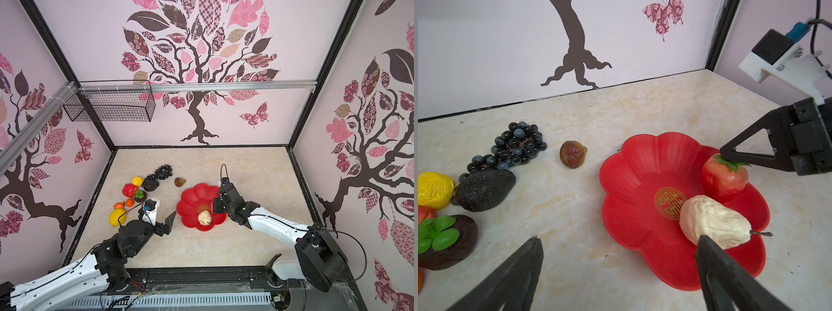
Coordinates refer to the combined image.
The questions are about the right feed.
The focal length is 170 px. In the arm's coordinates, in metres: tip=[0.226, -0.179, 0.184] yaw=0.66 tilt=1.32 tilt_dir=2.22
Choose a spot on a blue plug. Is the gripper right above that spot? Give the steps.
Blue plug: pixel (797, 27)
Going straight down, the gripper lands at: (613, 308)
Gap right in the picture ≈ 0.201 m
Gap up in the picture ≈ 0.189 m
Picture right, in the arm's axes = (cos(yaw), sin(yaw)) = (cos(0.66), sin(0.66)) = (0.790, 0.613)
Picture up, in the arm's axes = (-sin(yaw), cos(yaw)) = (-0.613, 0.790)
Move = gap right × picture right + gap up × picture up = 0.201 × (0.790, 0.613) + 0.189 × (-0.613, 0.790) = (0.043, 0.273) m
New position = tip + move = (0.226, -0.179) + (0.043, 0.273) = (0.269, 0.094) m
Length of the move = √(0.043² + 0.273²) = 0.276 m
Lined up (within 0.02 m)? 0.276 ≥ 0.02, so no
